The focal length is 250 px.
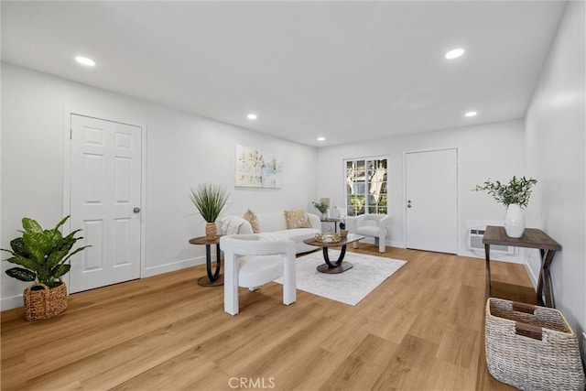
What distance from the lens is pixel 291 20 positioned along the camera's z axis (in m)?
1.86

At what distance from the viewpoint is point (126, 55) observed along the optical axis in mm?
2334

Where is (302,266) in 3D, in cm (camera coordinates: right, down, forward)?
(15, 109, 380)

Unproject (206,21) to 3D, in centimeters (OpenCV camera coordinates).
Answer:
(-65, -131, 188)

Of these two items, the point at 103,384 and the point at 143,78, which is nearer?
the point at 103,384

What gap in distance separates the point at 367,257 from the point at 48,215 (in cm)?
438

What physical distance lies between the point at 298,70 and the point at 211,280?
2.70m

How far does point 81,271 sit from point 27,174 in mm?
1177

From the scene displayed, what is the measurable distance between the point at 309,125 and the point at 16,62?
3.75m

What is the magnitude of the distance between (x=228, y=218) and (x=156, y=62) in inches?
91.0

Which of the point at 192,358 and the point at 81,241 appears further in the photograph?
the point at 81,241

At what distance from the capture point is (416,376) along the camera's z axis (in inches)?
60.6

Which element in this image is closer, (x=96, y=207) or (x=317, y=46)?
(x=317, y=46)

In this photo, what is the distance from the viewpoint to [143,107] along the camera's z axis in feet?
11.3

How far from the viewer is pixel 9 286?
2465mm

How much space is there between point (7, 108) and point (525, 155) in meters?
6.73

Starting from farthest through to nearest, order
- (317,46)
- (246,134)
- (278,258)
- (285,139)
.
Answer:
(285,139) → (246,134) → (278,258) → (317,46)

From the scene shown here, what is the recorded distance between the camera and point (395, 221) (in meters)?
5.40

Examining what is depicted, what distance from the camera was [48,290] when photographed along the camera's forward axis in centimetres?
231

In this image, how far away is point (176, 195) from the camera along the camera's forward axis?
148 inches

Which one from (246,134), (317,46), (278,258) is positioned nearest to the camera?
(317,46)

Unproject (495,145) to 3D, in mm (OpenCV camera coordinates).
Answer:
(3534, -878, 4344)

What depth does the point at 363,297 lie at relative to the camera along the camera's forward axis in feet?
8.93
